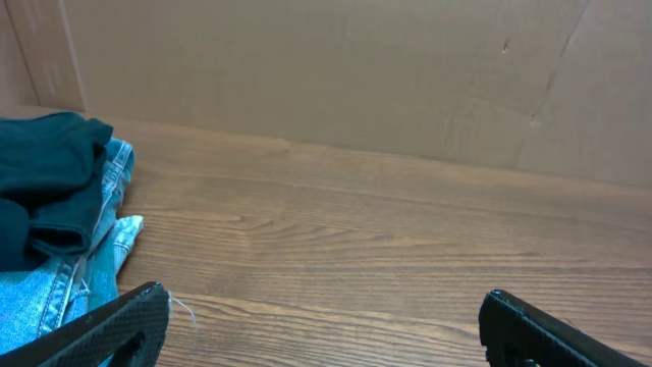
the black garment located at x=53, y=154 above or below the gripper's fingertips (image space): above
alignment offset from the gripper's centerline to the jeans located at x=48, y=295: 16.9 cm to the left, 7.6 cm down
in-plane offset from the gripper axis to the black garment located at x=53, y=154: 23.2 cm to the left, 2.7 cm down
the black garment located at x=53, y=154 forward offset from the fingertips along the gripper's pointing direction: 18.9 cm
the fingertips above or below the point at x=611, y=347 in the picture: above
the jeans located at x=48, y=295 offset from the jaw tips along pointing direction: 7.8 cm
